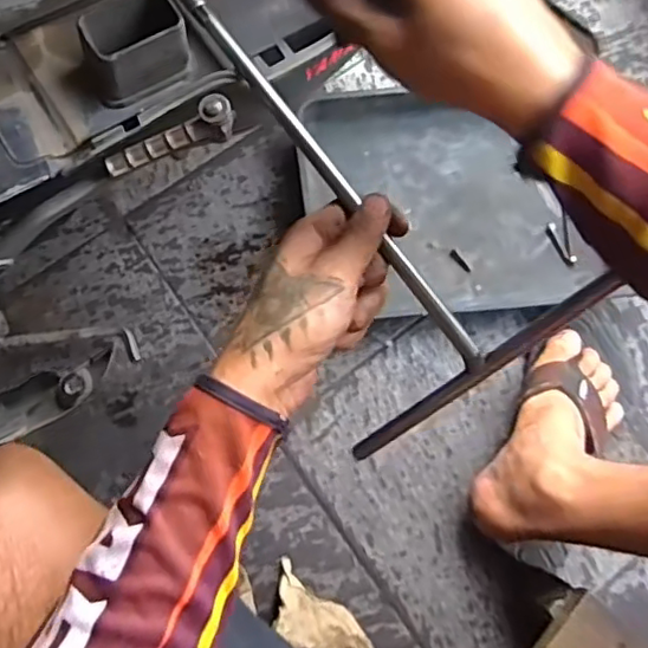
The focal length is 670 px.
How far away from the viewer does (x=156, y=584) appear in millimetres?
317

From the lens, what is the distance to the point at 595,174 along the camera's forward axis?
0.275m

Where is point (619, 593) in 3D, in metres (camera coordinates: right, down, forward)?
(0.268, 0.239, 0.716)

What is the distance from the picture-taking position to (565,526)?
61.0 centimetres

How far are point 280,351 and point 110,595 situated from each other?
13.0 centimetres

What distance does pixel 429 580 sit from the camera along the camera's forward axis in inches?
27.83

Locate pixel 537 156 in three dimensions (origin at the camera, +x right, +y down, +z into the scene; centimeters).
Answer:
(8.6, -7.1, 27.8)

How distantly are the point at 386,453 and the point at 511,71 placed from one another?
517mm

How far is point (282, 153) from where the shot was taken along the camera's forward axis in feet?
2.594

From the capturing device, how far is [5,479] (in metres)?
0.374

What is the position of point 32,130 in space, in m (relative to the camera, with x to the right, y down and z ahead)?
(-0.171, -0.113, 0.362)

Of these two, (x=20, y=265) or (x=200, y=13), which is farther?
(x=20, y=265)

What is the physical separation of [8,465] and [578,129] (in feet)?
1.111

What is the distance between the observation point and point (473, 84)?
268 millimetres

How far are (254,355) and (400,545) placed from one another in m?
0.443

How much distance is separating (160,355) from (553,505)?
398 mm

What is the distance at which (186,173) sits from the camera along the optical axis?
779 millimetres

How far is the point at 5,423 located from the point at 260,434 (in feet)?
0.458

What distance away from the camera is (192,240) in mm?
758
